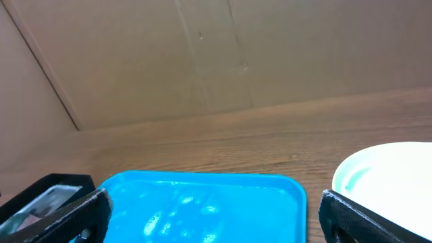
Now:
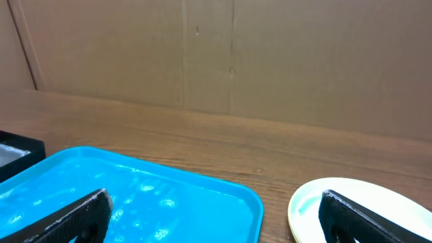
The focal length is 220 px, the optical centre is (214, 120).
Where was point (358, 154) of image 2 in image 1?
[402, 114]
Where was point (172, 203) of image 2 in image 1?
[214, 209]
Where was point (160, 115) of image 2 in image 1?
[187, 125]
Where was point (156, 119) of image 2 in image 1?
[184, 130]
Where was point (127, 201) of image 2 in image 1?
[172, 214]
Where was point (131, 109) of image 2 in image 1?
[160, 126]
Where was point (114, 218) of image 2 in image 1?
[163, 232]
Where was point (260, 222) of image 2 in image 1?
[306, 209]
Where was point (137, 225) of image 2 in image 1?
[185, 234]
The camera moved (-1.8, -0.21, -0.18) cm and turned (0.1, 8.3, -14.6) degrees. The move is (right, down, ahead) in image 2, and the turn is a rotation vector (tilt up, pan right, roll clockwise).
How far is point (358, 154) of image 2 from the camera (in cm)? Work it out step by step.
Match in image 1: (402, 114)
Lens distortion: small
Corrected for the turn = (402, 114) rotated by (-0.1, -8.3, 14.6) degrees = (349, 154)
Shift in x = 349 - 358 = -9 px, too small to triangulate
Depth: about 46.0 cm
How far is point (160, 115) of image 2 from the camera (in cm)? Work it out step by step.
Match in image 1: (187, 125)
Lens distortion: small
Corrected for the turn = (187, 125) rotated by (-0.1, -8.3, 14.6) degrees = (154, 114)
Shift in x = 154 - 160 = -6 px, too small to triangulate
Depth: about 65.8 cm
